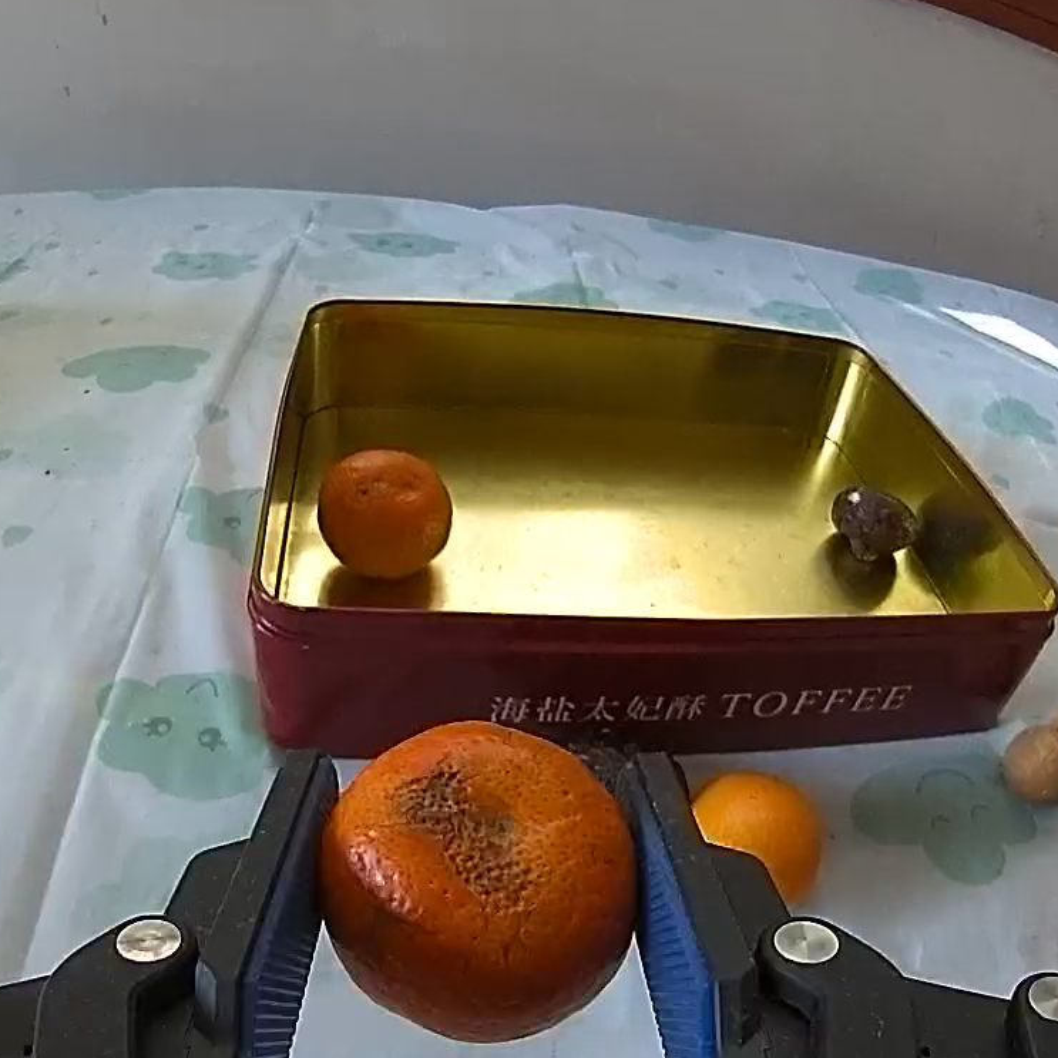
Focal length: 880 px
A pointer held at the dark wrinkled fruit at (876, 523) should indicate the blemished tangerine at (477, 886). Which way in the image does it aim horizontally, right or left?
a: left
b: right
a
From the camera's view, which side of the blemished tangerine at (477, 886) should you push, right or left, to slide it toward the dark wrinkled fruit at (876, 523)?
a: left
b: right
a
